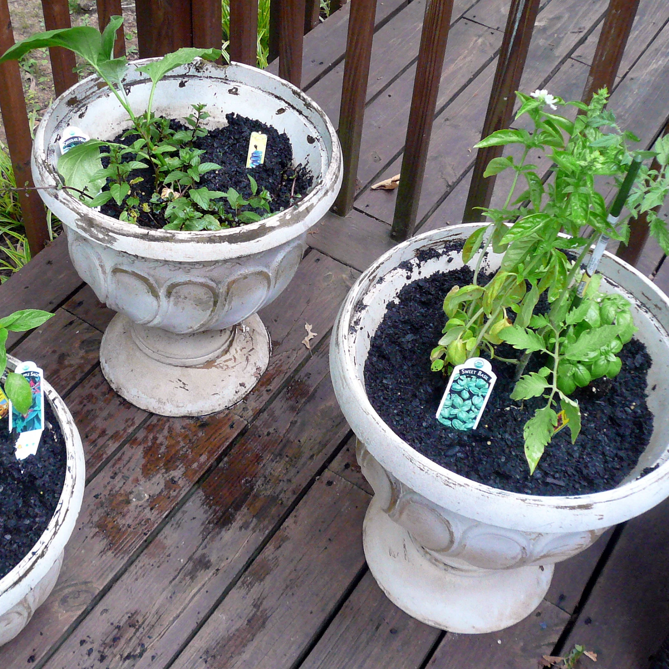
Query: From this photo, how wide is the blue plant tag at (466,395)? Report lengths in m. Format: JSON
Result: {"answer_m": 0.05}
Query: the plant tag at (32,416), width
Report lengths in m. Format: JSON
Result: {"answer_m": 0.04}
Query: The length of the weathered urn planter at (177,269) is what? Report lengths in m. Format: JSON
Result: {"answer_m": 0.47}
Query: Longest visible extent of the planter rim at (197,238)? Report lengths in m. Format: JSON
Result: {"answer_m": 0.37}
